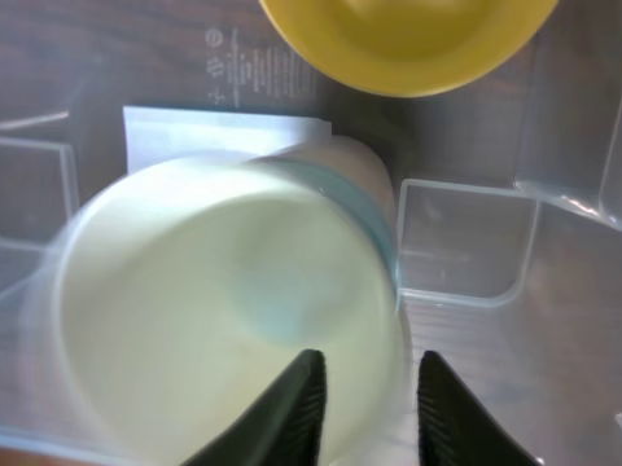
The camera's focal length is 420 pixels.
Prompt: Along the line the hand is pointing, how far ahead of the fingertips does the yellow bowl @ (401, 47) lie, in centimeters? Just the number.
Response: 15.4

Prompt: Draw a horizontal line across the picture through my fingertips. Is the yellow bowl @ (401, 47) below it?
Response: no

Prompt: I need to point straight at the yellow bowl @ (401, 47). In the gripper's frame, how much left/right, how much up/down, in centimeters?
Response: right by 1.6 / up by 6.8

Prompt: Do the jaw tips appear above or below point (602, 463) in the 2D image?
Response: above

